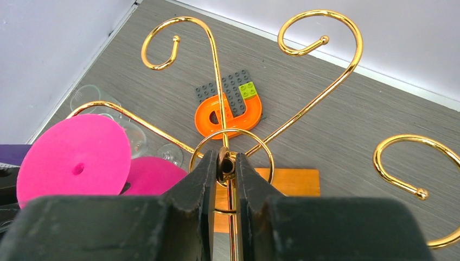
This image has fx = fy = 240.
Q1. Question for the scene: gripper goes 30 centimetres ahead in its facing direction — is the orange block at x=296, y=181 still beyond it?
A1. no

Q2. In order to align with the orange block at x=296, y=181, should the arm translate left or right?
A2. right

